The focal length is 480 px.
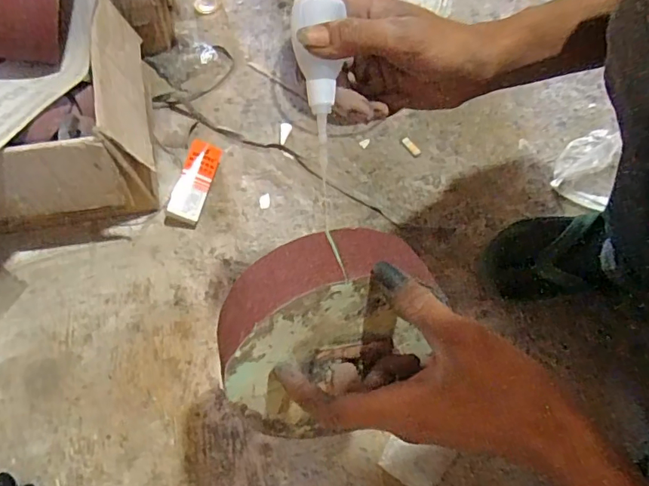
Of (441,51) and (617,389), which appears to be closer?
(441,51)

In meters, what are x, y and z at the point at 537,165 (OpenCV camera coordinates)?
(0.286, -0.104, 0.644)

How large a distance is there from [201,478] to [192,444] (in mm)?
36

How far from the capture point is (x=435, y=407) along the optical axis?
24.9cm

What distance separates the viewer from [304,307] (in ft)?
0.891

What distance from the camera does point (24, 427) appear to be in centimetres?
53.3

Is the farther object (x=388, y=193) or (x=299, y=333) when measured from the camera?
(x=388, y=193)

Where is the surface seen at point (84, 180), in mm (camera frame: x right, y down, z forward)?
(-250, -65, 501)

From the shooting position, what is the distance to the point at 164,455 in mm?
521

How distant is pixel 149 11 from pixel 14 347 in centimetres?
46.5

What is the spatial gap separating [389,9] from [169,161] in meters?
0.449

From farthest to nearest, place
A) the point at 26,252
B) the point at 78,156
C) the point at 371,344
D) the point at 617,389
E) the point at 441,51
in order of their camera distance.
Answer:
the point at 26,252
the point at 617,389
the point at 78,156
the point at 371,344
the point at 441,51

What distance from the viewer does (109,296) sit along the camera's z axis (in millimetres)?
585

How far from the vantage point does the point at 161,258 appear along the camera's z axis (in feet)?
1.977

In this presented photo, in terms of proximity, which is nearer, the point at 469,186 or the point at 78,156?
the point at 78,156

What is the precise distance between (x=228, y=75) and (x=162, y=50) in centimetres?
10.7

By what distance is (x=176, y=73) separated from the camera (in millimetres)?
699

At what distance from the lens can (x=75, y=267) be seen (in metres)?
0.600

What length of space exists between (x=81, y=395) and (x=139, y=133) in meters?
0.307

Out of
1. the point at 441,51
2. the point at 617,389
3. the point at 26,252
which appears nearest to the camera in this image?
the point at 441,51

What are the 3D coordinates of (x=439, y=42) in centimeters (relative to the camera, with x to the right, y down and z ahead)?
(6.6, -11.5, 27.5)

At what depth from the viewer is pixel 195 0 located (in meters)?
0.782

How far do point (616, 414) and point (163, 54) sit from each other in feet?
2.463
